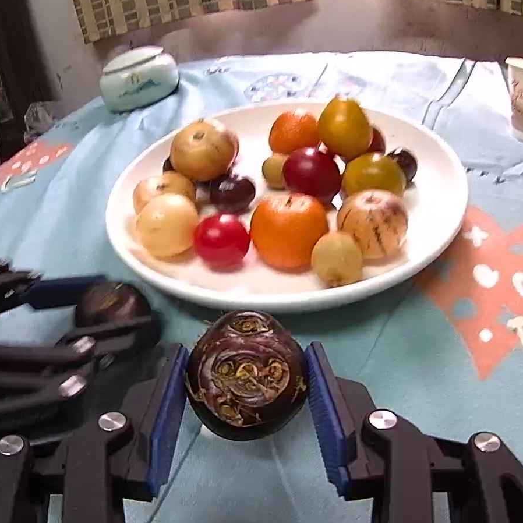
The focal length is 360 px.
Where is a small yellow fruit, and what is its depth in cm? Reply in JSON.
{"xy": [336, 256], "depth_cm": 17.6}
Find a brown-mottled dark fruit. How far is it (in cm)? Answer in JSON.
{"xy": [246, 371], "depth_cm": 10.3}
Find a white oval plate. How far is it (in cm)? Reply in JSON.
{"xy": [436, 203], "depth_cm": 21.4}
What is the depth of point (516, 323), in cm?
15.3
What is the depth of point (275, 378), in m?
0.101
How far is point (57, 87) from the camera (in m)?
1.387
